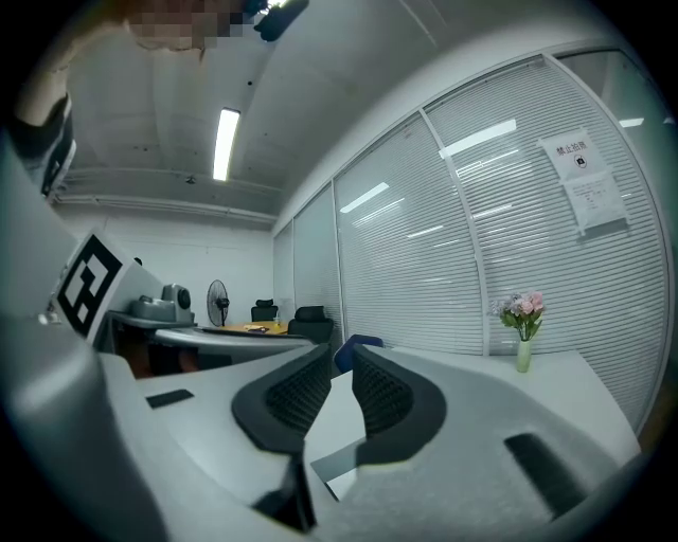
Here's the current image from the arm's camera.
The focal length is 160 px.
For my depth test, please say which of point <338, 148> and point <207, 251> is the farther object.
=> point <207, 251>
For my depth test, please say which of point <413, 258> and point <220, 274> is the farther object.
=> point <220, 274>
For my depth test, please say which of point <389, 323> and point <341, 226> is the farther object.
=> point <341, 226>
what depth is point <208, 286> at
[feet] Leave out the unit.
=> 8.4
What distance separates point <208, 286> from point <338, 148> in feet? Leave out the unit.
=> 10.7
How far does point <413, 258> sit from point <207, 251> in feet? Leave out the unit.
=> 11.9
